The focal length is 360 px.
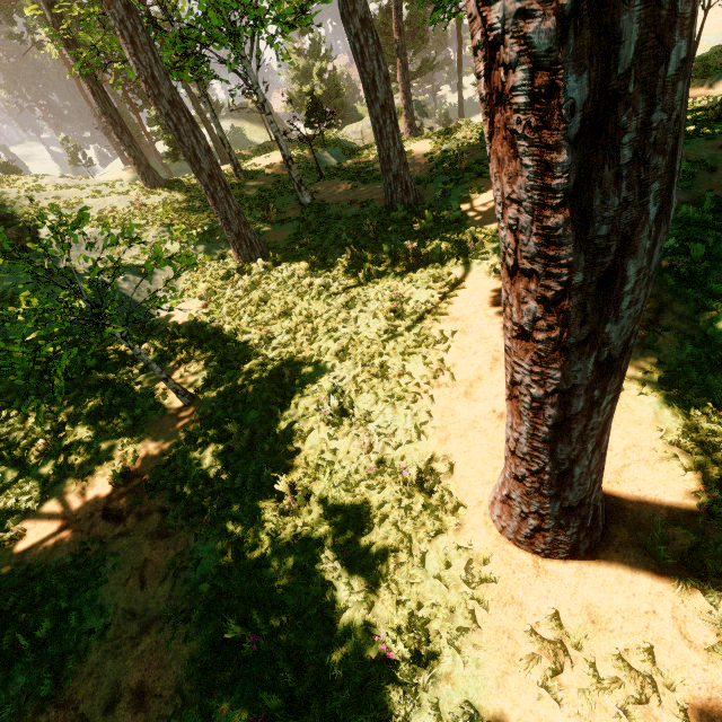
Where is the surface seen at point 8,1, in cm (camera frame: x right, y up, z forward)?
(-3864, 3938, 3956)

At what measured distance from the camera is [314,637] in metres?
4.79

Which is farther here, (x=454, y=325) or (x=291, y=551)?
(x=454, y=325)

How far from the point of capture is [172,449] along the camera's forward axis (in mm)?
8281

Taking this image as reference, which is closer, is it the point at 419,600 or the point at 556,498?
the point at 556,498

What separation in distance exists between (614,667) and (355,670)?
286 cm

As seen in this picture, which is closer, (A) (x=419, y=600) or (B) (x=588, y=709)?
(B) (x=588, y=709)

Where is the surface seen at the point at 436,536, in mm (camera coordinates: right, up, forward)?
(1099, -2570, 5289)

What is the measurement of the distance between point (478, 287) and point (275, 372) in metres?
5.57

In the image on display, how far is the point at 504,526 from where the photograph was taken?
4.83 metres

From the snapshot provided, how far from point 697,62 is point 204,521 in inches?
1396

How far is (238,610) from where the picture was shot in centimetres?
539

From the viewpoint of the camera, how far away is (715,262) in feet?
21.3

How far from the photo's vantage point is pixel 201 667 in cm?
502

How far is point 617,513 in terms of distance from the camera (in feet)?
15.4

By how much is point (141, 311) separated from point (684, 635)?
9.54 meters

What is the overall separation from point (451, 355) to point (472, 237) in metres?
4.32

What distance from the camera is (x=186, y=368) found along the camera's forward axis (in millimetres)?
10555

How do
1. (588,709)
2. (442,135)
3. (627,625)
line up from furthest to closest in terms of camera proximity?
(442,135)
(627,625)
(588,709)

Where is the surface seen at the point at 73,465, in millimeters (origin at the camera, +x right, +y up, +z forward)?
(-6636, -2412, 8344)

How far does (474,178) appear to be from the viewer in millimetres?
12805

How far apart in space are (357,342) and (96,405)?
693cm

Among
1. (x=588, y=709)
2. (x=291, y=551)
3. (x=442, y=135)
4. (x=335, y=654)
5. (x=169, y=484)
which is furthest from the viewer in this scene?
(x=442, y=135)
